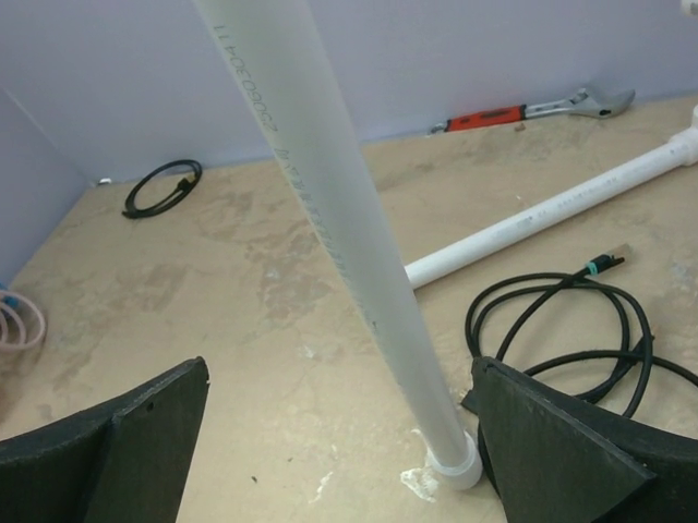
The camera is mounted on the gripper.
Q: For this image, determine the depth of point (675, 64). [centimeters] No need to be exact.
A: 55
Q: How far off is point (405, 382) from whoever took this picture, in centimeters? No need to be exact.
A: 23
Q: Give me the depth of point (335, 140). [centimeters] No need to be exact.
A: 13
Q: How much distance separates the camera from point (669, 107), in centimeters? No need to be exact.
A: 53
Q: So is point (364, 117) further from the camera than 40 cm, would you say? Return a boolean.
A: true
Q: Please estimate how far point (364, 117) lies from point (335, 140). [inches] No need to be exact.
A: 24
